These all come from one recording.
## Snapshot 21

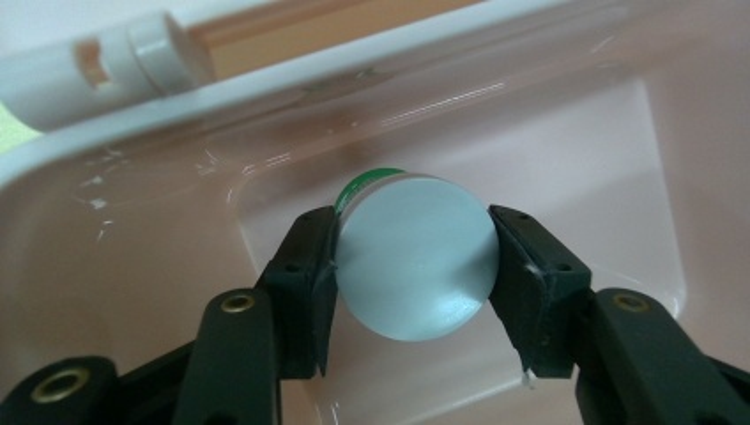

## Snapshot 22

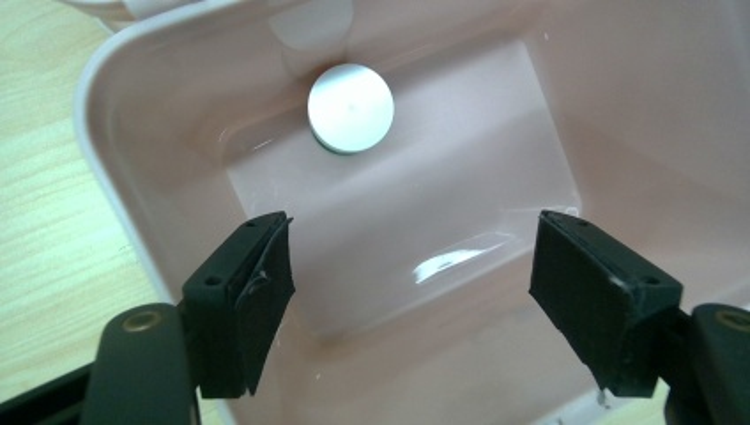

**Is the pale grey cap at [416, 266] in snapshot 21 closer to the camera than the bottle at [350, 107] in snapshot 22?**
Yes.

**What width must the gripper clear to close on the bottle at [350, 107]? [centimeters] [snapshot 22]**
3.9 cm.

